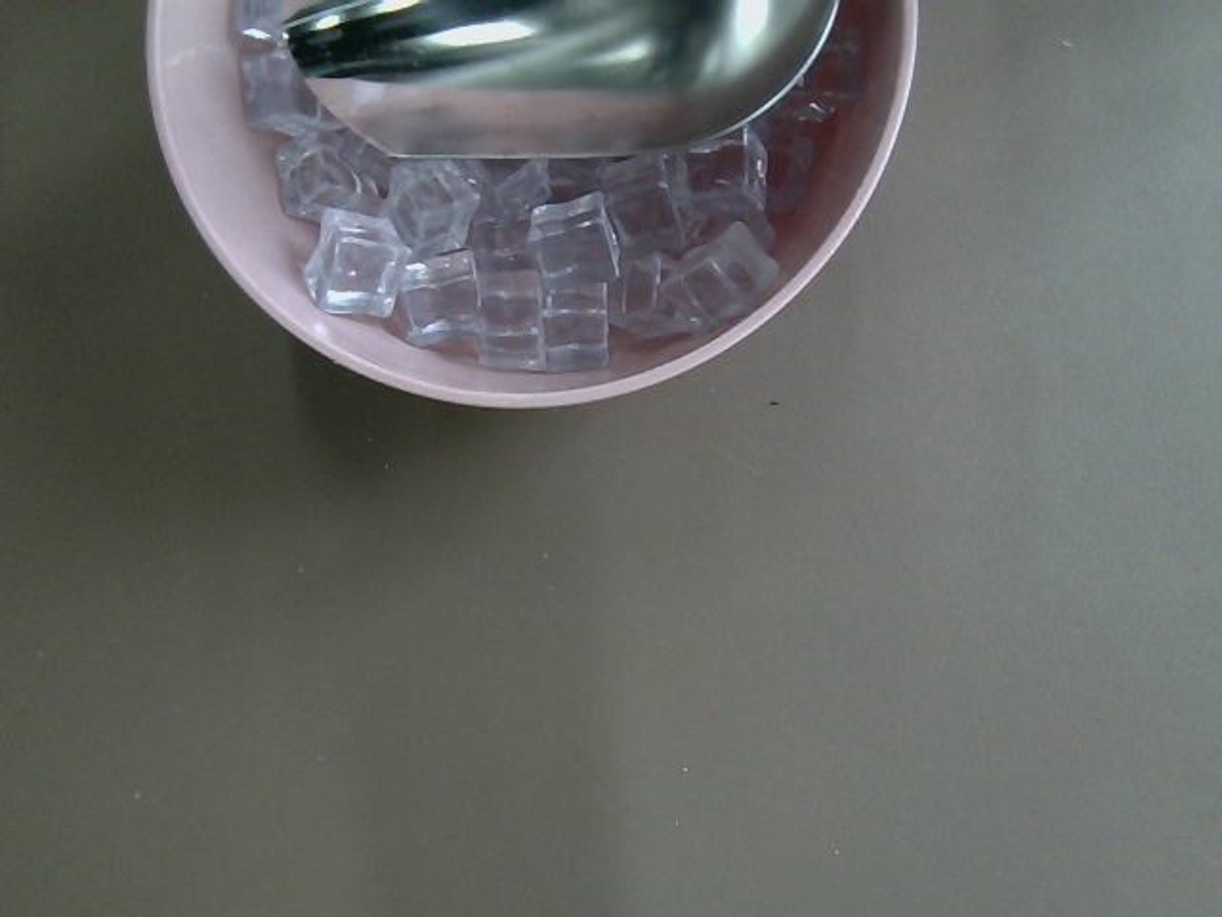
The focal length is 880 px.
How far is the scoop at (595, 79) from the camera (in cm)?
23.9
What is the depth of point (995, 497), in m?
0.31
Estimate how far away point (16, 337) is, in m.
0.33
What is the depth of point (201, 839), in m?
0.32
